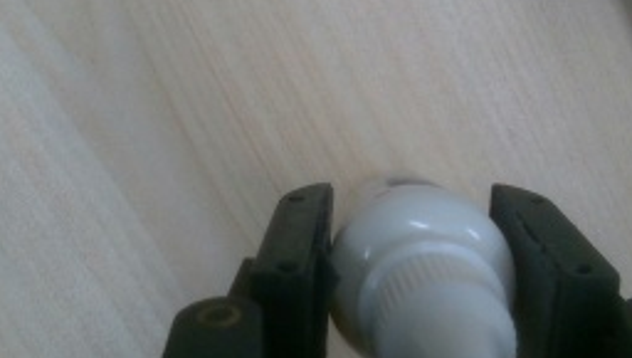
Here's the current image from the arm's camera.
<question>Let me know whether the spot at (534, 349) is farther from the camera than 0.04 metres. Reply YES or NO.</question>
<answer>YES</answer>
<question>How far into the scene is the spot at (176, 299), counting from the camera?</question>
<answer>0.135 metres</answer>
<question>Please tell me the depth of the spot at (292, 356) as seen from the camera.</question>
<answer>0.075 metres</answer>
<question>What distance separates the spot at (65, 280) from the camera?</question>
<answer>0.135 metres</answer>
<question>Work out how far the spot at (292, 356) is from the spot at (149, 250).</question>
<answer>0.070 metres</answer>
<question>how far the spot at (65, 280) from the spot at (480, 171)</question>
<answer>0.105 metres</answer>
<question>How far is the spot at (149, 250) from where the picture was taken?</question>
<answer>0.134 metres</answer>
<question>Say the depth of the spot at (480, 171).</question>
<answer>0.130 metres</answer>
